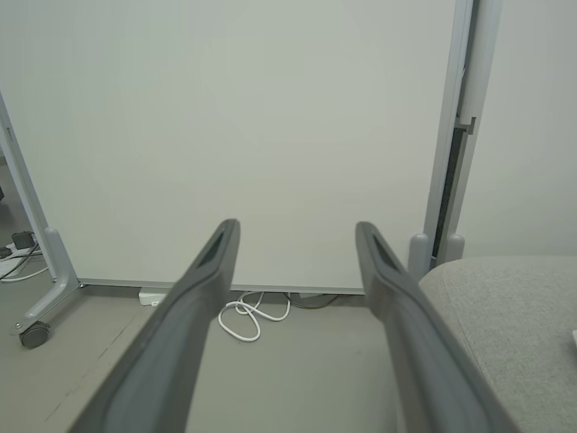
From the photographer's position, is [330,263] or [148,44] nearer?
[148,44]

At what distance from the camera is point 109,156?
694 millimetres

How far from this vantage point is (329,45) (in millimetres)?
539

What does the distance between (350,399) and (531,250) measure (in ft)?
1.757

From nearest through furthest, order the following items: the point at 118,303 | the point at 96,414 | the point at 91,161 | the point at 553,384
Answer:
the point at 96,414, the point at 553,384, the point at 91,161, the point at 118,303

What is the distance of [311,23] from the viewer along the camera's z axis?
20.75 inches

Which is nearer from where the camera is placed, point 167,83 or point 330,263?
point 167,83

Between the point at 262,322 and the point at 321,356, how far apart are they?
18.7cm

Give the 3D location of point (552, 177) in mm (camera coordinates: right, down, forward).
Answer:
(553, -83, 578)

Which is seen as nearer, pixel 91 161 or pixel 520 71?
pixel 520 71

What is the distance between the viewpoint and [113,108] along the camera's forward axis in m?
0.644

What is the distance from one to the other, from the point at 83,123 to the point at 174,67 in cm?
26.1

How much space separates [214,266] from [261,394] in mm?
631

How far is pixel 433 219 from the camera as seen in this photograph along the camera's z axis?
66.0 cm

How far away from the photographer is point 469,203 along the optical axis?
629 millimetres

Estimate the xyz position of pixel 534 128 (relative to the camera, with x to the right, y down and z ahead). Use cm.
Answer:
(48.4, -17.3, 54.5)

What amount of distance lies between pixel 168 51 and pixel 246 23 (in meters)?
0.167

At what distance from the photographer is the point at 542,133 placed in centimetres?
54.6

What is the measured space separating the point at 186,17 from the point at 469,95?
22.04 inches

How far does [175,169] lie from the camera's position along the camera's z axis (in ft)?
2.254

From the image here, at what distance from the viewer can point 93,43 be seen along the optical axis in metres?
0.591

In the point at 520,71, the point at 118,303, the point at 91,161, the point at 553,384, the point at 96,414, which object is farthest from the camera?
the point at 118,303

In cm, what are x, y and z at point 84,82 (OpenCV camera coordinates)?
(-43.4, -28.6, 62.6)
